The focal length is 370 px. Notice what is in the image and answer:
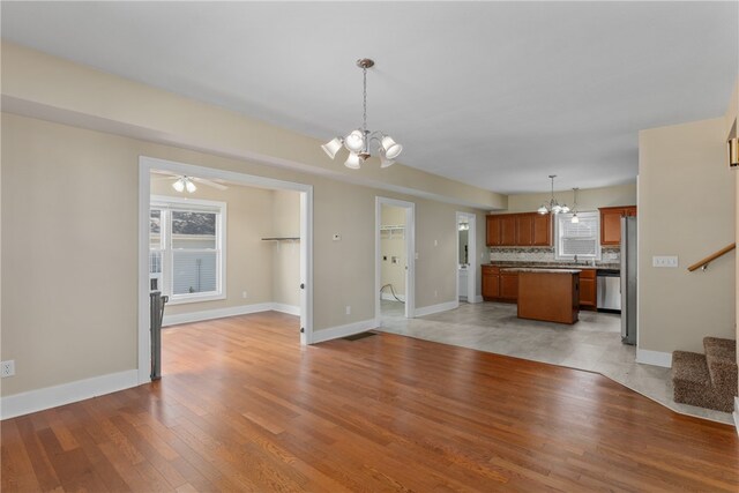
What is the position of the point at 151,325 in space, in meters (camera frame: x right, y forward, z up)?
(-2.21, 3.76, -0.80)

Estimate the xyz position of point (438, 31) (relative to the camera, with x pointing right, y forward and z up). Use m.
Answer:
(0.44, 2.34, 1.36)

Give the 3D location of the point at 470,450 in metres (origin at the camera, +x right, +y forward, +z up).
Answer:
(0.66, 2.41, -1.33)

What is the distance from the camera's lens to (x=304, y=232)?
5.12 metres

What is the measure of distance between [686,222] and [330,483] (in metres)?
4.35

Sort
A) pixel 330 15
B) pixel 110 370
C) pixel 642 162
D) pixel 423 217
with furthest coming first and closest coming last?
pixel 423 217 > pixel 642 162 > pixel 110 370 > pixel 330 15

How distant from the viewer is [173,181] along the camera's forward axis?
20.9ft

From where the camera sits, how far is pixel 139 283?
3582mm

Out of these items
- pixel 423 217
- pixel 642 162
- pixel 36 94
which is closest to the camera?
pixel 36 94

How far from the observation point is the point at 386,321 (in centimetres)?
666

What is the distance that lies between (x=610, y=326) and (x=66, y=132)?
7583mm

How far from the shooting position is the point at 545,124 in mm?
4090

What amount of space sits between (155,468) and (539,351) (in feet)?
13.9

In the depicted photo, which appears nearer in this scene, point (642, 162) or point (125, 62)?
point (125, 62)

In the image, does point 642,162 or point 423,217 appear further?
point 423,217

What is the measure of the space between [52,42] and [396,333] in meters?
4.99

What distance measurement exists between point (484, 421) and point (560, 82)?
9.17 feet

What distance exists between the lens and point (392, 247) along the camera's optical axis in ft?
30.9

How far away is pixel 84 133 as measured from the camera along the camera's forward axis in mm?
3254

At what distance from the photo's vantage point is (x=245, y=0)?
205cm

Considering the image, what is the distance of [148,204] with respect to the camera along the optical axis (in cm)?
366

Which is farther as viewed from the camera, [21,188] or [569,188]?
[569,188]

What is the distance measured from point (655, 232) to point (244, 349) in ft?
16.7
